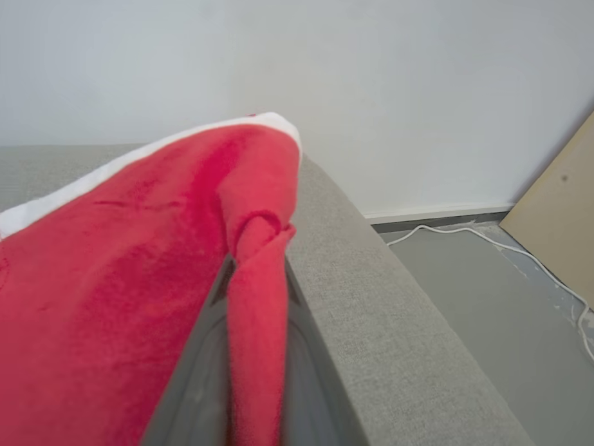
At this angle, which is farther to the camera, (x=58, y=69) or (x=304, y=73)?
(x=304, y=73)

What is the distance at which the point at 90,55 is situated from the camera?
37.8 cm

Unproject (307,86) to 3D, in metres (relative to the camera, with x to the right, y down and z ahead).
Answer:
(0.017, -0.228, 0.531)

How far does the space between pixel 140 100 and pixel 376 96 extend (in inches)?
16.07

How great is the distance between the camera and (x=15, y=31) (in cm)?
32.8

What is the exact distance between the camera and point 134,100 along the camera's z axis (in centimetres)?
43.7

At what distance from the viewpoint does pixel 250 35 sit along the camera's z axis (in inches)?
17.45

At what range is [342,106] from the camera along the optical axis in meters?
0.59

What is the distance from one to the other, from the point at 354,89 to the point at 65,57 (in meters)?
0.44

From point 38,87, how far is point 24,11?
0.298 feet

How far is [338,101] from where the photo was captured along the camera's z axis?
0.57 meters

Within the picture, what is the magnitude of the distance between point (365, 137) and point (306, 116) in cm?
15.0

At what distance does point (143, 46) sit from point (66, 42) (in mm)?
92

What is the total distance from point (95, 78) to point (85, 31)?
5.8cm

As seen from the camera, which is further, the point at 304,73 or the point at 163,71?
the point at 304,73

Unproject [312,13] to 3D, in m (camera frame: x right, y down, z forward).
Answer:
(0.022, -0.303, 0.456)

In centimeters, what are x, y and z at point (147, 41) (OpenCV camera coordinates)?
(-19.8, -24.0, 39.5)

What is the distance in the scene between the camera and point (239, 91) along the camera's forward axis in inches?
19.34

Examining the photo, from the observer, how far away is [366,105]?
1.982 ft

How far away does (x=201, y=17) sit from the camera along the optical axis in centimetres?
40.3

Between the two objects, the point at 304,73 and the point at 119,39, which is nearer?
the point at 119,39
